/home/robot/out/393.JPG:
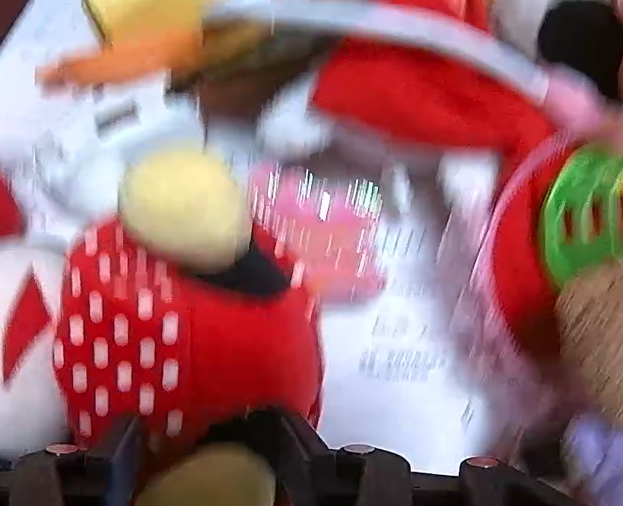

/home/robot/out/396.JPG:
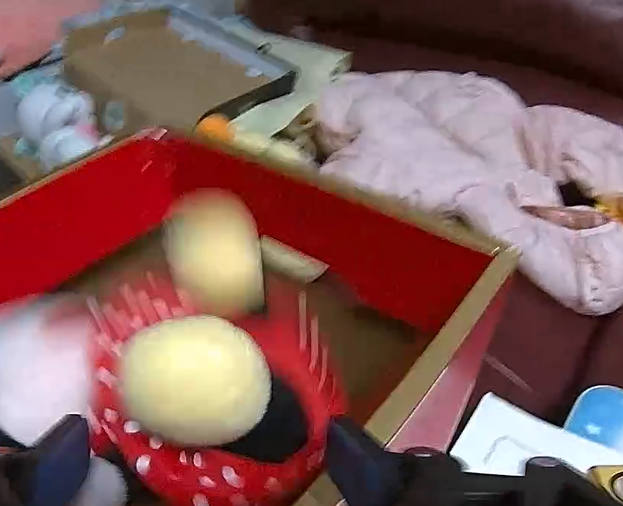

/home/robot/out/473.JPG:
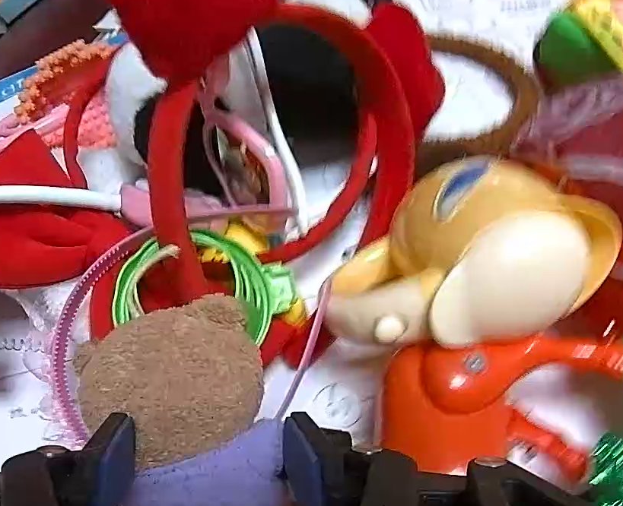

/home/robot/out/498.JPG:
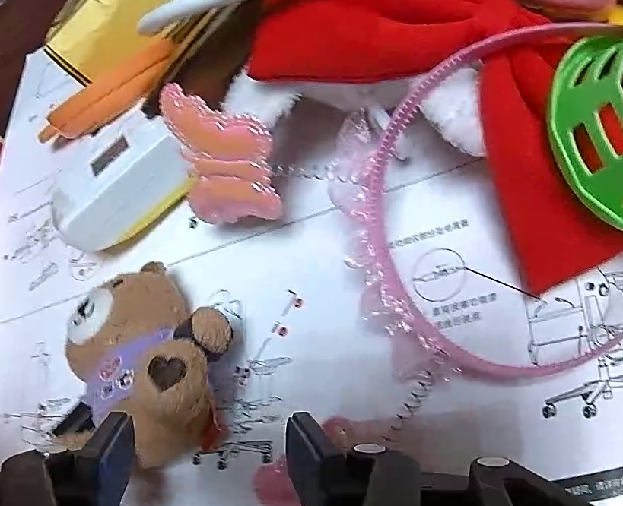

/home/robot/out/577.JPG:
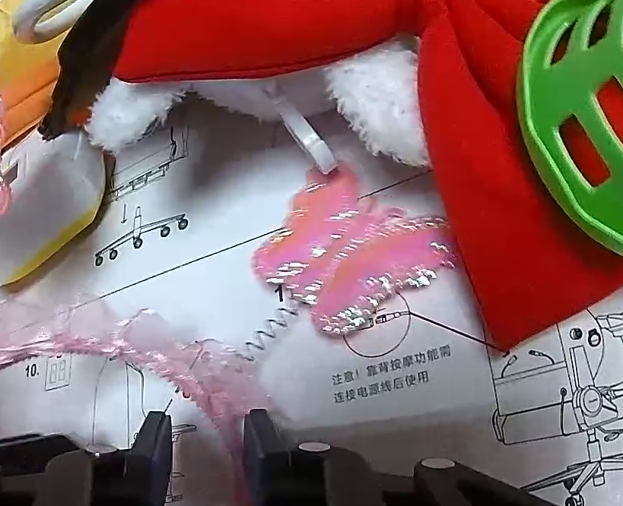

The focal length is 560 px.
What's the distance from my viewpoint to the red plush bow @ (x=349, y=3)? 136 millimeters.
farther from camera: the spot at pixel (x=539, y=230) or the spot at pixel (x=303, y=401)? The spot at pixel (x=303, y=401).
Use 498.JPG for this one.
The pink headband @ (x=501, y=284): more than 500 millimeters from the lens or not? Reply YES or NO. NO.
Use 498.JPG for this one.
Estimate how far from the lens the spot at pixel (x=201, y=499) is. 230 millimeters.
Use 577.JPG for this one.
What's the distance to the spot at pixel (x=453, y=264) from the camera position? 165 millimeters.
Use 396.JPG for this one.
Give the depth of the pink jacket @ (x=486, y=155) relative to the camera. 833 millimeters.
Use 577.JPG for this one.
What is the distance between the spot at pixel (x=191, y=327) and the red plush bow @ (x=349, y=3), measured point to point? 125 millimeters.
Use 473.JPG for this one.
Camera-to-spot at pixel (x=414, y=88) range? 260 millimeters.
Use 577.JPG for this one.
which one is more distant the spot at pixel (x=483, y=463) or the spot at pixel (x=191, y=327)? The spot at pixel (x=191, y=327).
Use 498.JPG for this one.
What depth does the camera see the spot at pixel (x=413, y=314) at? 218 millimeters.
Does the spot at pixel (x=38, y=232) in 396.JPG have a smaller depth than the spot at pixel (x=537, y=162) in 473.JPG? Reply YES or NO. NO.
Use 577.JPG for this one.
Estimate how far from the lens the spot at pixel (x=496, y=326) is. 136 millimeters.
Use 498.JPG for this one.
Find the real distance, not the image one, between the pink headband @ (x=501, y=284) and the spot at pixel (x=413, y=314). 36 millimeters.
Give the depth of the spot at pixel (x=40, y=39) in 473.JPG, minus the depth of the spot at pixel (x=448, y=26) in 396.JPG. -375 millimeters.
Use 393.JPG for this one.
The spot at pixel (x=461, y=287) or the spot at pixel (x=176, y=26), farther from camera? The spot at pixel (x=176, y=26).
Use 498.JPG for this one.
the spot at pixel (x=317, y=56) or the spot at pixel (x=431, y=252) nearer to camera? The spot at pixel (x=317, y=56).
